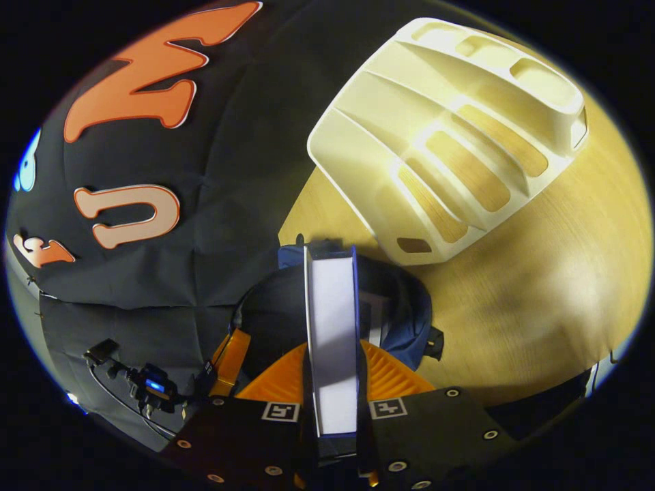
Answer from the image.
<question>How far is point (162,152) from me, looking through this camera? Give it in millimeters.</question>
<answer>309</answer>
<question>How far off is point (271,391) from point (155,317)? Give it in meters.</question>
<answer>0.870</answer>
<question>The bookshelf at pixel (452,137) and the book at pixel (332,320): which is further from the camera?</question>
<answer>bookshelf</answer>
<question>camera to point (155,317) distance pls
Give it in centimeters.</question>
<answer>60.8</answer>
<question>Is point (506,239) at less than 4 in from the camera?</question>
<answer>No.</answer>
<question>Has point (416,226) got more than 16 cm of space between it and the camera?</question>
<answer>Yes.</answer>
